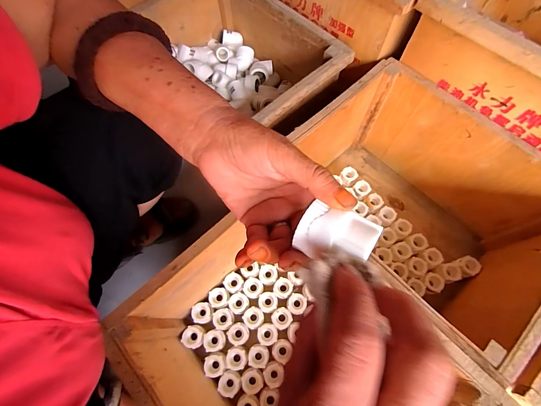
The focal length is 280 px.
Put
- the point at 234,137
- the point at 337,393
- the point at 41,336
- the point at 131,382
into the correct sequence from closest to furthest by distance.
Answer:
the point at 337,393, the point at 234,137, the point at 41,336, the point at 131,382

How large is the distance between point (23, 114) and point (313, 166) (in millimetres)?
239

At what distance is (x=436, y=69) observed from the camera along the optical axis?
505 mm

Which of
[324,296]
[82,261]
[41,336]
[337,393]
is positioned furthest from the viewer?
[82,261]

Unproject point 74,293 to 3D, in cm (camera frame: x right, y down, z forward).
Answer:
(-18.7, 8.6, 26.9)

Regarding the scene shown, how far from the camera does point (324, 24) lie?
23.16 inches

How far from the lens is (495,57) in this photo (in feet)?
1.38

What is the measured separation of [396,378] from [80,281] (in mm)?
296

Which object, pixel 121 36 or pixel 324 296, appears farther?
pixel 121 36

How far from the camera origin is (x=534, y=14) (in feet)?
1.89

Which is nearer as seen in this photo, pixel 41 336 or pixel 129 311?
pixel 41 336

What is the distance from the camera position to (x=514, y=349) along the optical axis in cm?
34.6

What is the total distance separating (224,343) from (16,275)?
1.343 feet

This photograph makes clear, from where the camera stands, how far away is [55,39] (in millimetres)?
246

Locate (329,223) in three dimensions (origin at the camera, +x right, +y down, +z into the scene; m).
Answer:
(0.037, 0.013, 0.175)

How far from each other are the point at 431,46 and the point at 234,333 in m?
0.63

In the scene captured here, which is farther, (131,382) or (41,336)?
(131,382)

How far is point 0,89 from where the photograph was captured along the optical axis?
0.656ft

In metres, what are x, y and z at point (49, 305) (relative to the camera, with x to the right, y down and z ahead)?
(-0.188, 0.087, 0.239)

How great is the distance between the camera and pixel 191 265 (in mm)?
391

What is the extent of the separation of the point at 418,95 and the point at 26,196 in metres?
0.61

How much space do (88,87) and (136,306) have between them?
0.26m

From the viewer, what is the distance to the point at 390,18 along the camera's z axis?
0.48m
